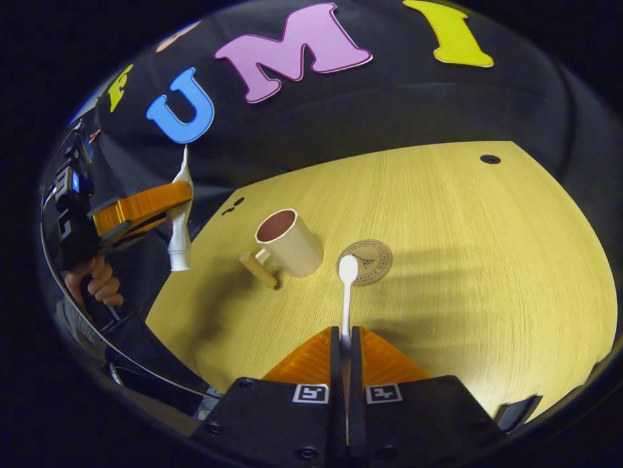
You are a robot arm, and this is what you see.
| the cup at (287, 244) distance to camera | 11 inches |
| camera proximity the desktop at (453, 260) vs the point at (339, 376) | the point at (339, 376) |
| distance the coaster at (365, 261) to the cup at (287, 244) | 5 inches |
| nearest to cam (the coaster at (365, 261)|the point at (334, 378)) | the point at (334, 378) |
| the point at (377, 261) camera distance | 11 inches |
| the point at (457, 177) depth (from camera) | 13 inches |
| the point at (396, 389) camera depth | 2 inches |
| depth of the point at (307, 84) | 16 inches |
